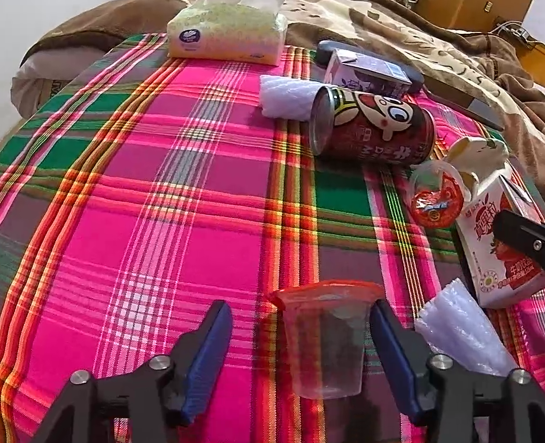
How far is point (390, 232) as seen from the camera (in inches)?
6.62

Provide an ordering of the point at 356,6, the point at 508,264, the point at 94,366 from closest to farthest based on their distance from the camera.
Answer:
the point at 94,366, the point at 508,264, the point at 356,6

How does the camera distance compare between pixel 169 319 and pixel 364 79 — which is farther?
pixel 364 79

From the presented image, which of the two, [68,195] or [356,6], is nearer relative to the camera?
[68,195]

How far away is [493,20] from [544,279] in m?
2.211

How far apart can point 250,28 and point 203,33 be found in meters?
0.052

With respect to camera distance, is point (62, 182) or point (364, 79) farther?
point (364, 79)

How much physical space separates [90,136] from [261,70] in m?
0.191

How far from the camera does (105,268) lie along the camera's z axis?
12.8 centimetres

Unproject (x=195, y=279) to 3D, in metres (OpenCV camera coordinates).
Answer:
(-0.037, 0.027, 0.133)

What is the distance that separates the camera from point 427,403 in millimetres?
57

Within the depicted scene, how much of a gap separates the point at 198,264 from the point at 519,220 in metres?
0.170

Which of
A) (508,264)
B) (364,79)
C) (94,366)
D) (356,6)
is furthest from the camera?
(356,6)

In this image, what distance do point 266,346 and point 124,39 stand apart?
1.837 ft

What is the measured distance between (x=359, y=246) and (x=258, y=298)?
0.066m

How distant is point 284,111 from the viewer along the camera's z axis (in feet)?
0.709

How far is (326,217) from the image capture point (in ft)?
0.555

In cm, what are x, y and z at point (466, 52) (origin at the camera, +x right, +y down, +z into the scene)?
(99.6, -91.7, 108.7)

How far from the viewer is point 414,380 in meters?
0.064

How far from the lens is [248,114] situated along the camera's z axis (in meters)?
0.228

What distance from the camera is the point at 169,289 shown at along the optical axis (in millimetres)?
128

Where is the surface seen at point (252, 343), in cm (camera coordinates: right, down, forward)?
(-0.9, 5.3, 11.8)

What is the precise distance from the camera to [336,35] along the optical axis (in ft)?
1.522
